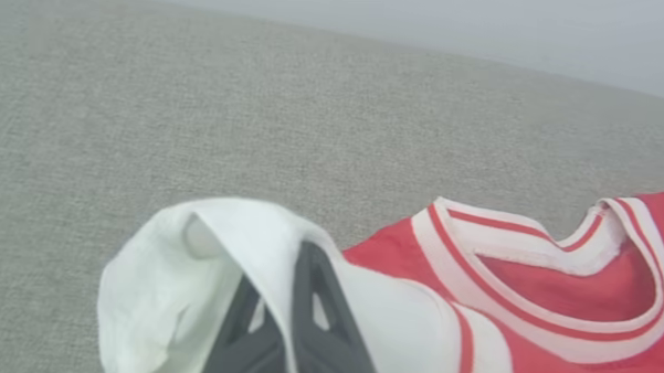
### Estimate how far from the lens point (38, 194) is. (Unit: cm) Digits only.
24.5

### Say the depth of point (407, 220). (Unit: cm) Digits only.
26.2

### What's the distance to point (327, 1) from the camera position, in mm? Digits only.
568

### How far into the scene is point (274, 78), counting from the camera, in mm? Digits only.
350

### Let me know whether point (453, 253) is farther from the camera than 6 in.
Yes.

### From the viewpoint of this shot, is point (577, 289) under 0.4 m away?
Yes.

